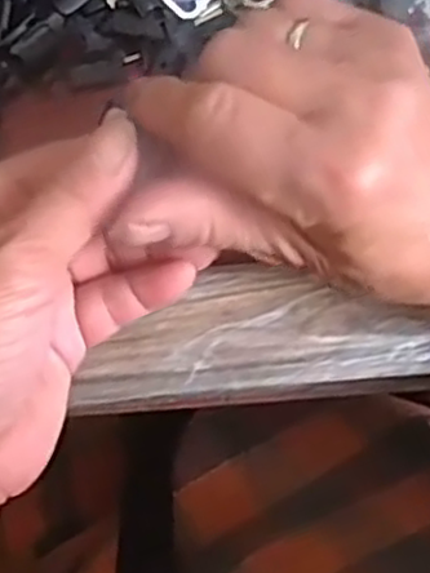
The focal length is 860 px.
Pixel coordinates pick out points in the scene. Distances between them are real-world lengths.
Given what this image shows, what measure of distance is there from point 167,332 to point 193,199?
85 millimetres

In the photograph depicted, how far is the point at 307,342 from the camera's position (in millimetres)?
304

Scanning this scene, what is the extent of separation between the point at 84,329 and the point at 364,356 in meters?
0.101

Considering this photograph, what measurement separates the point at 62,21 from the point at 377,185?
0.171 meters

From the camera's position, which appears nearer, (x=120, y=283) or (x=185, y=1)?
(x=120, y=283)

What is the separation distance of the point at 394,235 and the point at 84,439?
0.249 meters

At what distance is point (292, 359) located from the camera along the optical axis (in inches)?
11.94

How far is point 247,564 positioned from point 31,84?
195 mm

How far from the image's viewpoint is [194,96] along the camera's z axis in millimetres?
215

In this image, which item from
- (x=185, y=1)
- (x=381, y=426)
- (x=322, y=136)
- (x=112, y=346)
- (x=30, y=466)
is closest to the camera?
(x=322, y=136)

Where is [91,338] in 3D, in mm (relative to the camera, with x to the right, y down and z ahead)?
(-37, 15, 261)

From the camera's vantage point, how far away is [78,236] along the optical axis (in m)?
0.221

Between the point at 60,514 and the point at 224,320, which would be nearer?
the point at 224,320

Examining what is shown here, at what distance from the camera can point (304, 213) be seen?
0.708 ft

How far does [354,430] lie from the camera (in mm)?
376

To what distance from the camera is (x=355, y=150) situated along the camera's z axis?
20.6cm

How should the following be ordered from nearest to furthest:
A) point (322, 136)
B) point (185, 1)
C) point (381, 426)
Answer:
1. point (322, 136)
2. point (185, 1)
3. point (381, 426)

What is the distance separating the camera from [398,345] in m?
0.306

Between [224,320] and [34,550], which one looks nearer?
[224,320]

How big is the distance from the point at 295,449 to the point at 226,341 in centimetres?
9.0

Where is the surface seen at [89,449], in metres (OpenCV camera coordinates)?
(-0.061, 0.078, 0.427)

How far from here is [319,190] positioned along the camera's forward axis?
208 millimetres

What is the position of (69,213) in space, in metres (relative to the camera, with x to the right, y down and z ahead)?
(-0.038, -0.019, 0.219)
